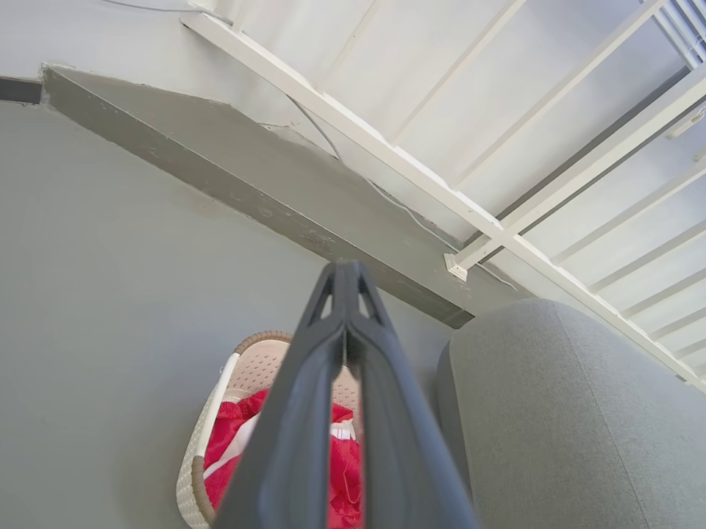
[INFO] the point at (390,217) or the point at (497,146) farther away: The point at (390,217)
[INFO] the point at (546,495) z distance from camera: 0.481 m
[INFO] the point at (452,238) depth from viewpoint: 1.185 m
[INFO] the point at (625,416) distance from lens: 0.509 m
